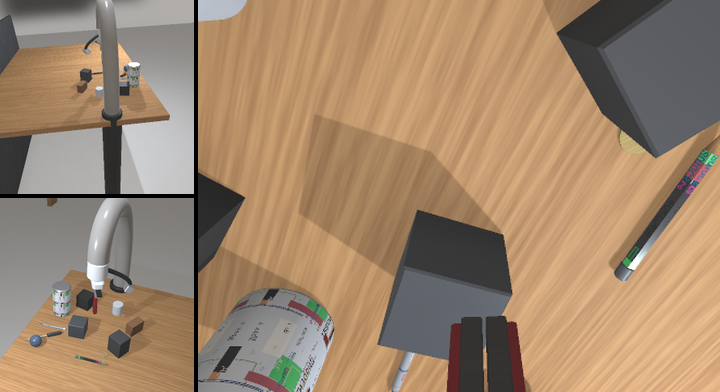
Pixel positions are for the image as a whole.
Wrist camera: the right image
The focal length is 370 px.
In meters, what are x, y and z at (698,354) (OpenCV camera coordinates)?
(0.185, 0.122, 0.275)

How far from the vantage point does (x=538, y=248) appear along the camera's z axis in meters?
0.232

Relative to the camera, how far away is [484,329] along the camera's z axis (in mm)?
190

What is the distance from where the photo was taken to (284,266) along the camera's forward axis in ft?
0.795

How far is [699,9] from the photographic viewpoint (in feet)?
0.362

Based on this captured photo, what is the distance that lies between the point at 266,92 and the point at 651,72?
17.5 cm

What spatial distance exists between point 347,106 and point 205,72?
0.068 metres

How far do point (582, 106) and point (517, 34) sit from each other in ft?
0.163

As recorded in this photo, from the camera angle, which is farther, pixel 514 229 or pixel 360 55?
pixel 514 229

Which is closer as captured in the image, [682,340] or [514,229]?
[514,229]

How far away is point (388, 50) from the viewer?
0.180 meters

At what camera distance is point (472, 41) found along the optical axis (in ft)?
0.582

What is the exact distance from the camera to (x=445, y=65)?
183 millimetres

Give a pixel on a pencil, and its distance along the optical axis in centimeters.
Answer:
(670, 207), 20.7 centimeters

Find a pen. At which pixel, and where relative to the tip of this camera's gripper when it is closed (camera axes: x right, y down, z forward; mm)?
(402, 371), offset (-49, 87, 159)

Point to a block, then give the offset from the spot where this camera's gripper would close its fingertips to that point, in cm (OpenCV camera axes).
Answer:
(444, 285), offset (-1.5, -0.1, 5.8)

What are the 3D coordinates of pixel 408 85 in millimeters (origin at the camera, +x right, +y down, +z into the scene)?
(-25, -55, 188)

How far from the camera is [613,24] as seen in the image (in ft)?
0.412

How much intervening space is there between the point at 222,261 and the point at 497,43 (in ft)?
0.691
